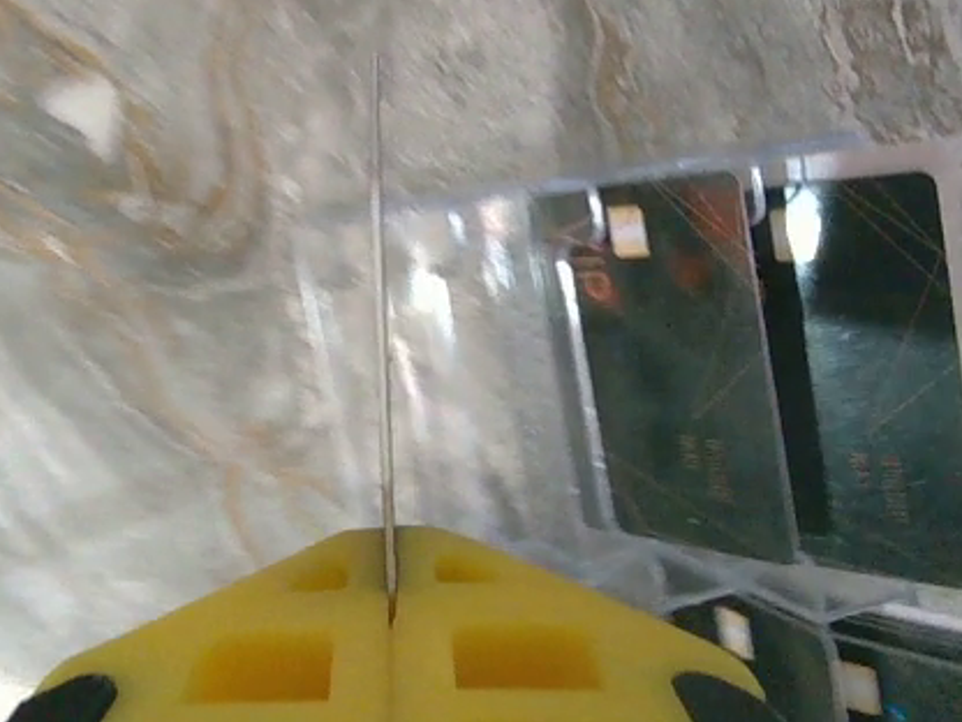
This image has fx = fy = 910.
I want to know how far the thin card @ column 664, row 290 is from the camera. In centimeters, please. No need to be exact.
20
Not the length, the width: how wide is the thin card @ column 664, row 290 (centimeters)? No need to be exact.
4
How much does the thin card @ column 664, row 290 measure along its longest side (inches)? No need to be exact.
3
